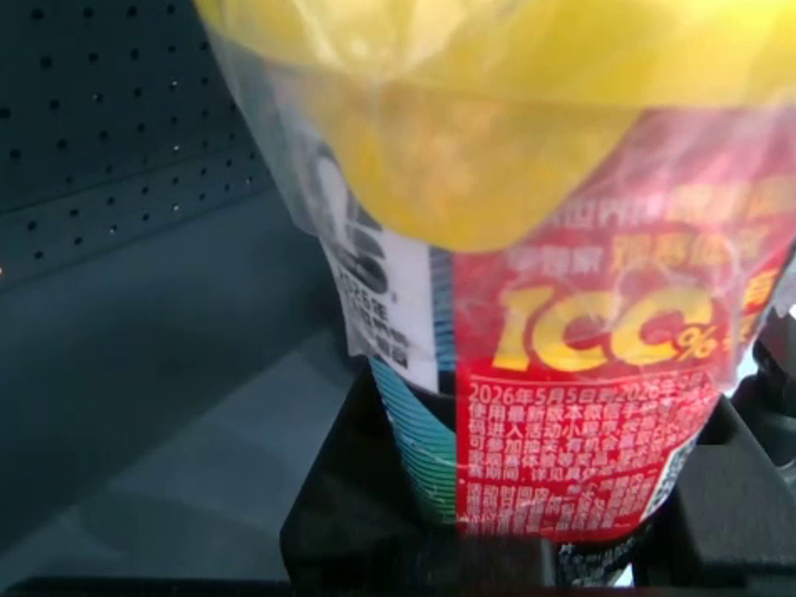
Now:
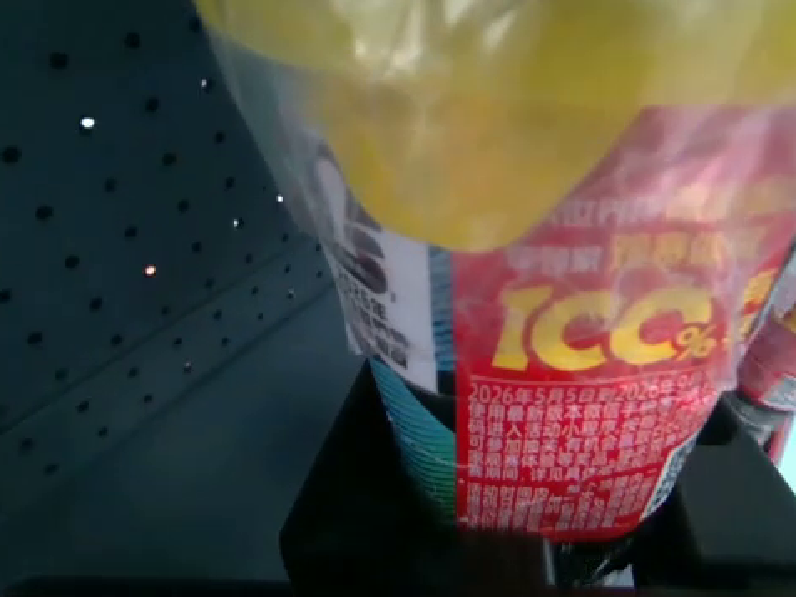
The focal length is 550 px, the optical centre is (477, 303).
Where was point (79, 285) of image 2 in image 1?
out of view
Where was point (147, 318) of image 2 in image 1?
[6, 193]
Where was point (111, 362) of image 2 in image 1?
out of view
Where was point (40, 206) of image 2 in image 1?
out of view
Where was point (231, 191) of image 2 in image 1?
[98, 104]
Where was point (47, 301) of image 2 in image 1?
out of view
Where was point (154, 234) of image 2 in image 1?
[24, 120]
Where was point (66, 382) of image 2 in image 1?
out of view
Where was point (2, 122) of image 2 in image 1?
out of view
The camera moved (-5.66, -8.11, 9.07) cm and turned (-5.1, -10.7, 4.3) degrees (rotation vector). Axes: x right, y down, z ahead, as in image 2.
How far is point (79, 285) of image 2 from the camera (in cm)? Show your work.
Match in image 1: out of view, so can't triangulate
Depth ~ 22.0 cm
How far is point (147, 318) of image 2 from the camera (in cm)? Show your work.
Match in image 1: (6, 193)
Lens distortion: too large to triangulate
Depth ~ 25.8 cm
